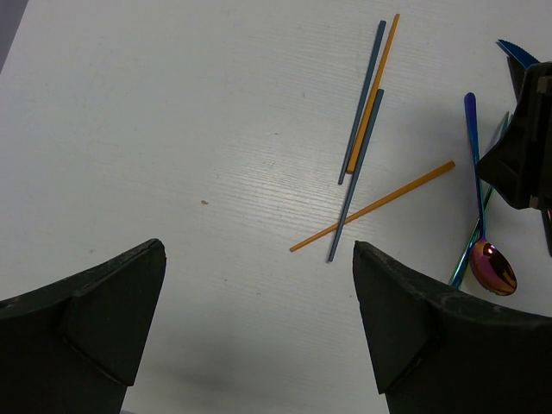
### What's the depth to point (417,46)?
Approximately 364 mm

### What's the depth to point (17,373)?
Approximately 64 mm

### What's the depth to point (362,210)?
Approximately 337 mm

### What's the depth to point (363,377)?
Approximately 315 mm

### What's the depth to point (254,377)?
Approximately 316 mm

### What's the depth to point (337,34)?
Approximately 366 mm

